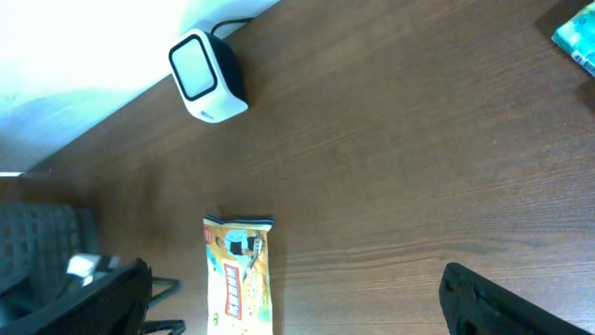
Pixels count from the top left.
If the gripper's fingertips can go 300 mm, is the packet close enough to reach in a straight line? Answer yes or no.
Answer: no
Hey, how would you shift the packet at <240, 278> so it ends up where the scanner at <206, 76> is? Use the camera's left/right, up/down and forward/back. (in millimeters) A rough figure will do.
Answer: left 49 mm, then up 304 mm, then back 6 mm
